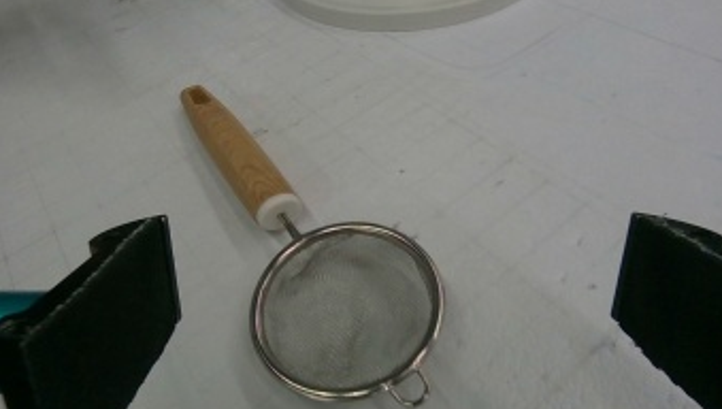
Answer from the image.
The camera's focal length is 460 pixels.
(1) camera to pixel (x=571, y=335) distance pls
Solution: 16.0 cm
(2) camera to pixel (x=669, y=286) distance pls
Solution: 8.2 cm
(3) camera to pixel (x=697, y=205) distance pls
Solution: 19.1 cm
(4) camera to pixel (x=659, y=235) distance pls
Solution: 8.4 cm
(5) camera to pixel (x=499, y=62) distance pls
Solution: 26.9 cm
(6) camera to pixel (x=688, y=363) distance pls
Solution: 8.0 cm
